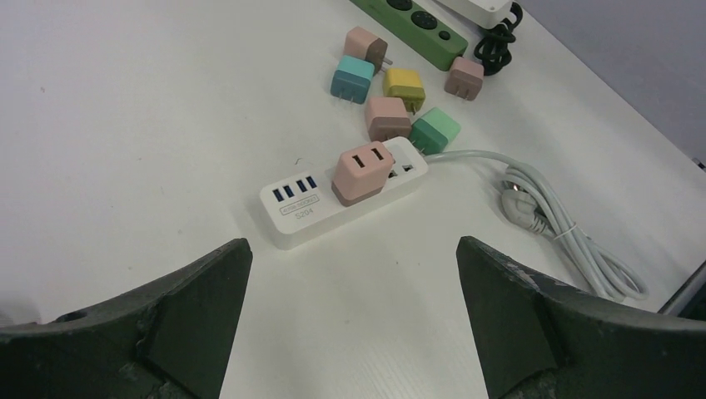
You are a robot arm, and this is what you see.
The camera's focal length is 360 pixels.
To stack the green plug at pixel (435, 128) on top of the white socket strip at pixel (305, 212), which way across the picture must the green plug be moved, left or right? -> left
Pick the item nearer the photo's right edge: the green plug or the white socket strip? -> the green plug
Measuring in pixels up from the bottom edge of the photo, is the white socket strip at a greater height than the green plug? -> no
